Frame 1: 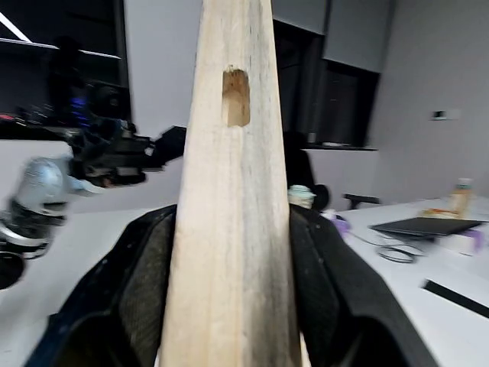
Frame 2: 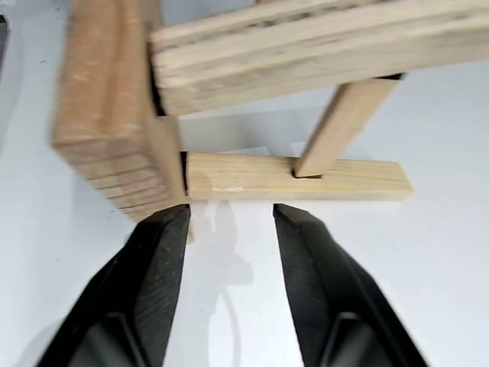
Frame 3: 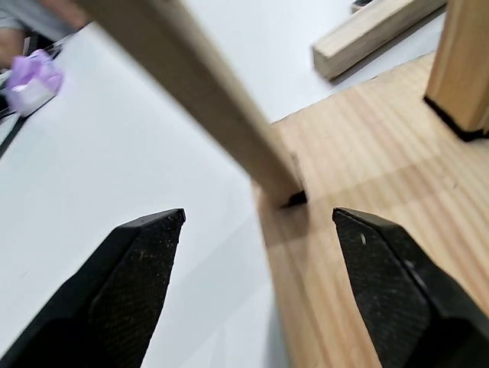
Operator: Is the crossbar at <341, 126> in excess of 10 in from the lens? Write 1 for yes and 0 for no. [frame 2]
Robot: 0
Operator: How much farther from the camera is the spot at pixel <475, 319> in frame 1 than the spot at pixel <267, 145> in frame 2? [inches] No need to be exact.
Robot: 9 in
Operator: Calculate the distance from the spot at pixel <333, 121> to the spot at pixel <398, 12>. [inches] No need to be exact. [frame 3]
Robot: 4 in
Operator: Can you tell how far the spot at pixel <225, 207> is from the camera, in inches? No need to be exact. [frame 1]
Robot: 3 in
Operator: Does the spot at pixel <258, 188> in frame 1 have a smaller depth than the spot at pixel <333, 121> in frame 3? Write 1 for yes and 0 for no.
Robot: 1
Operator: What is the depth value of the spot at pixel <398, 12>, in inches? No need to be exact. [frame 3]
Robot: 7 in
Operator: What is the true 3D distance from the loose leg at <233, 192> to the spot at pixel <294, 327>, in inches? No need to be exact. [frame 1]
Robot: 2 in
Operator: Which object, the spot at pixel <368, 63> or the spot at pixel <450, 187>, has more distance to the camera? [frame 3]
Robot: the spot at pixel <368, 63>
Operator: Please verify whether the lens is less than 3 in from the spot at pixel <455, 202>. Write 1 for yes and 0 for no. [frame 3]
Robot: 0
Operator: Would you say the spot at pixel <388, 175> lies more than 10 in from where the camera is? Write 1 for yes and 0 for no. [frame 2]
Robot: 0
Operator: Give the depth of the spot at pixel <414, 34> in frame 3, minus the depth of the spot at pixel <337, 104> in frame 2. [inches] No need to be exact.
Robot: 3 in
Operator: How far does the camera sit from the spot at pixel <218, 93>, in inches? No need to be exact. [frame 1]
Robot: 4 in
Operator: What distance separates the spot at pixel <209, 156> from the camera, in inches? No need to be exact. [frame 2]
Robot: 7 in
